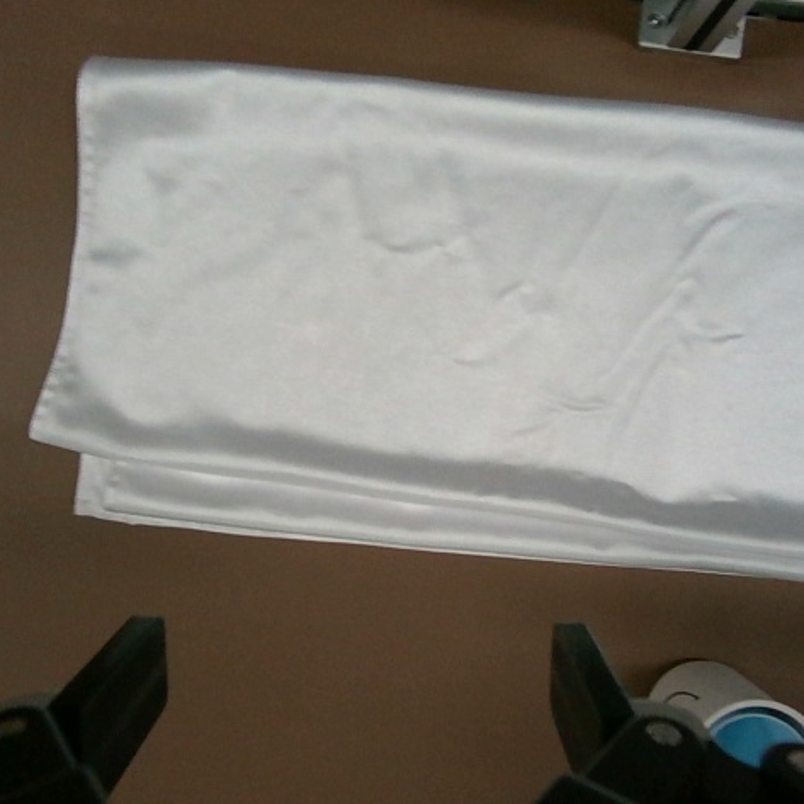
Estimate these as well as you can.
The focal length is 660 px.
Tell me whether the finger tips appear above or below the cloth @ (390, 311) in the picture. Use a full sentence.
In the picture, the finger tips are below the cloth @ (390, 311).
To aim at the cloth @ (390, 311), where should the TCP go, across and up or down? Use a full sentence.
To aim the arm at the cloth @ (390, 311), jog it 0.0 inches to the right and 4.0 inches up.
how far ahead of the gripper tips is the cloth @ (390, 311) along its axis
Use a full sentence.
Along the tool axis, the cloth @ (390, 311) sits beyond the tool tip by 14.1 inches.
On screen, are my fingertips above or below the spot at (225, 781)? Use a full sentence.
In the image, the fingertips are above the spot at (225, 781).
